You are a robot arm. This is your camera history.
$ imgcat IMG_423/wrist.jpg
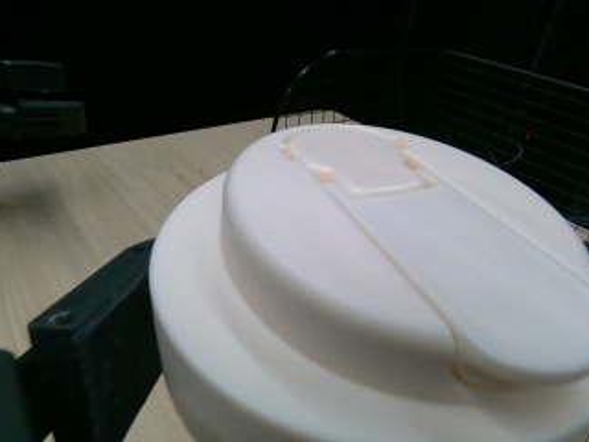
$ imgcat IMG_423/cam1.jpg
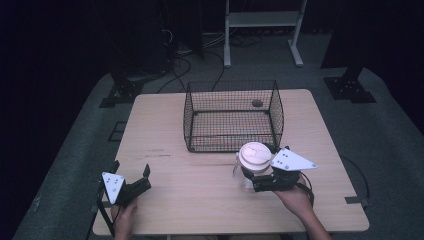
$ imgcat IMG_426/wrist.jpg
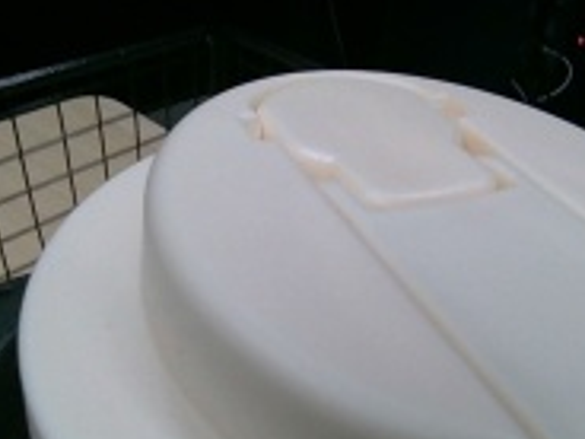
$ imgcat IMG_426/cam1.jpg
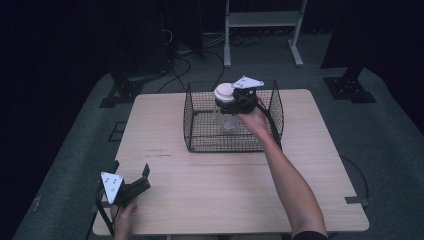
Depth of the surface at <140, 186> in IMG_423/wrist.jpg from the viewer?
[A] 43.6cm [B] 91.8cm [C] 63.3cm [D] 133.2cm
[A] 43.6cm
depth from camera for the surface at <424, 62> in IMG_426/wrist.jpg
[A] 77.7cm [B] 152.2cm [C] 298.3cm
[B] 152.2cm
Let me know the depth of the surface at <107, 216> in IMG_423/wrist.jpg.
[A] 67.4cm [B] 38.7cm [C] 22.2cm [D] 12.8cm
[B] 38.7cm
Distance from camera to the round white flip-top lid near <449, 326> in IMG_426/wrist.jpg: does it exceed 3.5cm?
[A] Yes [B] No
[A] Yes
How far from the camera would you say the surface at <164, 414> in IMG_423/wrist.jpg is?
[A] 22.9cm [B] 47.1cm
[A] 22.9cm
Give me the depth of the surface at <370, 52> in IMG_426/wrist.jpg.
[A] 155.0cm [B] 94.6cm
[A] 155.0cm
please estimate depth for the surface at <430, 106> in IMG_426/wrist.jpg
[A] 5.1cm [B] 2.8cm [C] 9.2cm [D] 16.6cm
[C] 9.2cm
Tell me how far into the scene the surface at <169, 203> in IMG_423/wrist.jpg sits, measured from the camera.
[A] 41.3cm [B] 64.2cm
[A] 41.3cm
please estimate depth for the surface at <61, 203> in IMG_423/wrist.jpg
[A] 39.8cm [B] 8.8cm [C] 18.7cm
[A] 39.8cm
